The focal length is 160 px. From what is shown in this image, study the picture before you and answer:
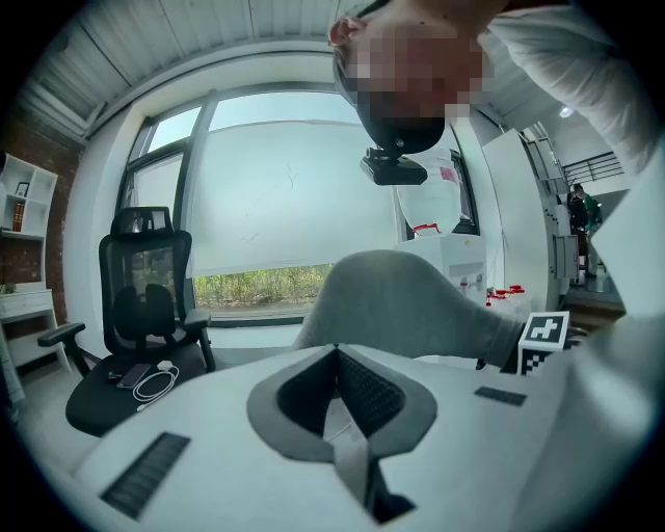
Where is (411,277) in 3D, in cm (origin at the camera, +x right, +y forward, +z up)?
(18.2, 33.8, -2.7)

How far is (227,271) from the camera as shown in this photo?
96.9cm

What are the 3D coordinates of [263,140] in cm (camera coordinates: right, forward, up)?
(-55.0, 97.9, 99.5)

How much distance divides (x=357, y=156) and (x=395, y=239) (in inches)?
29.01

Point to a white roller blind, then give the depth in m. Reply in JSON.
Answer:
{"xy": [296, 197], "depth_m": 1.034}

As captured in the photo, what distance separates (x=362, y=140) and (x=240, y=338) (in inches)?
66.47

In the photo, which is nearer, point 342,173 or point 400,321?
point 400,321

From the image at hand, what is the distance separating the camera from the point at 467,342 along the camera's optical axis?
27.6 centimetres

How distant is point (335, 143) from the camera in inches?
42.04

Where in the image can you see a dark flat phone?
(133, 375)

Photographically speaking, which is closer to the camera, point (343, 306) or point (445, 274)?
point (343, 306)

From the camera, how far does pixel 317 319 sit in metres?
0.27

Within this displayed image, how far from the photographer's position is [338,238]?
108.7cm

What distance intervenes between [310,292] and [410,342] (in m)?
0.83

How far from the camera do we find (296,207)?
1036 mm

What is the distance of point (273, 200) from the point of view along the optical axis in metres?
1.01

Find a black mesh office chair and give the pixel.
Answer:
(141,302)

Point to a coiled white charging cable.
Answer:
(158, 383)

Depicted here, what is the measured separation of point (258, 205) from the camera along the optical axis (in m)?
0.99

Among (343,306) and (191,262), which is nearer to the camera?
(343,306)

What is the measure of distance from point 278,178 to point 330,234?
0.56 meters
